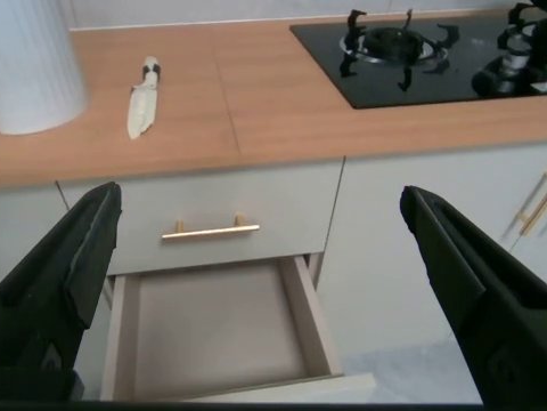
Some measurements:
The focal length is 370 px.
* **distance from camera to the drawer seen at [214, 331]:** 0.61 m
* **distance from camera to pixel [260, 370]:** 0.58 m
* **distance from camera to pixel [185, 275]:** 0.68 m
